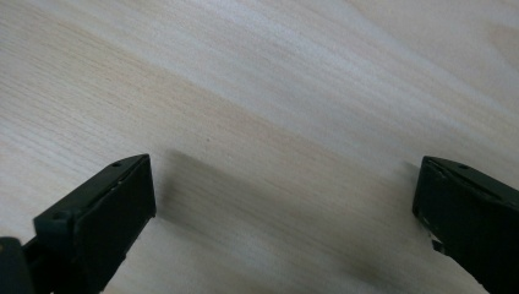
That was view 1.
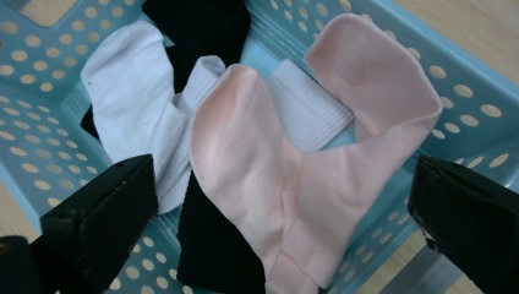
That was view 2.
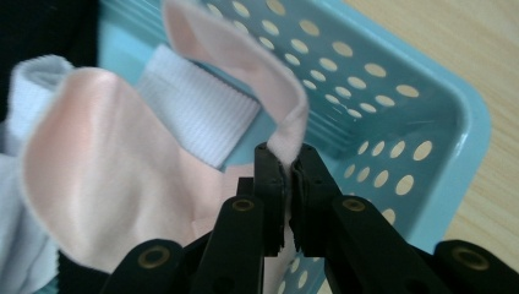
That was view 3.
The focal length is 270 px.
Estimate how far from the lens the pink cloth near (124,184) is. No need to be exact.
That's 12 cm.
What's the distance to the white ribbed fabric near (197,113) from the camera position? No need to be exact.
It's about 16 cm away.
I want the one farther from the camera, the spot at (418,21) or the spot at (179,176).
The more distant is the spot at (418,21).
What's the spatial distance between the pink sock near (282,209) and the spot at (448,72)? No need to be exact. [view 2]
Around 12 cm, point to point.
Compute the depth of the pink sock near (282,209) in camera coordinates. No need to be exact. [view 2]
18 cm from the camera.
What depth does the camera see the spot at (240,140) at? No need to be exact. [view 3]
Maybe 16 cm.
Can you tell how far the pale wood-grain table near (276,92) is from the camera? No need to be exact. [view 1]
It's 10 cm away.
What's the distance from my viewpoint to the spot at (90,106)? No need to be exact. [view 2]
Estimated at 24 cm.
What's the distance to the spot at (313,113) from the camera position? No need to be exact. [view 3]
About 17 cm from the camera.
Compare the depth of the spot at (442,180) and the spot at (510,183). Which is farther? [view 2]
My answer is the spot at (510,183).
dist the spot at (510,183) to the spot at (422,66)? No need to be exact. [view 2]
Roughly 7 cm in a straight line.
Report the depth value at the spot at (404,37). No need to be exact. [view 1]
10 cm or so.
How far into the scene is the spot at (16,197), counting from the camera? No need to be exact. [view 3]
Around 12 cm.
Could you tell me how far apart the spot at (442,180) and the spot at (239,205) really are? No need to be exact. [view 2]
Best guess: 12 cm.
